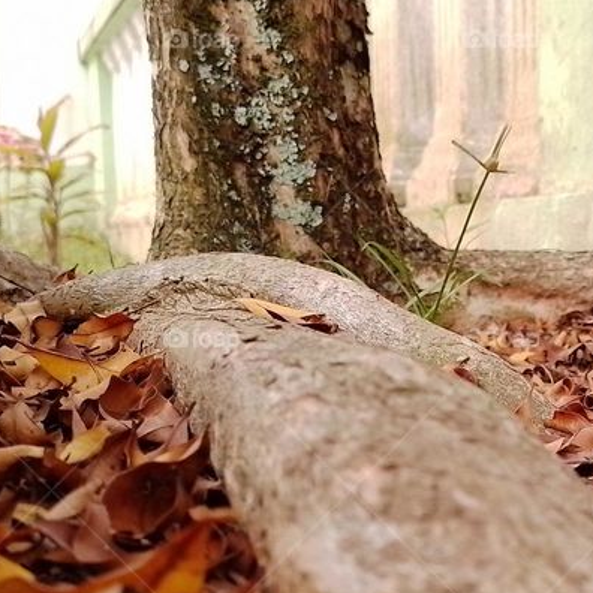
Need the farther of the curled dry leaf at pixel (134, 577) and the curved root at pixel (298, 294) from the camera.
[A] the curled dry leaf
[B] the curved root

[B]

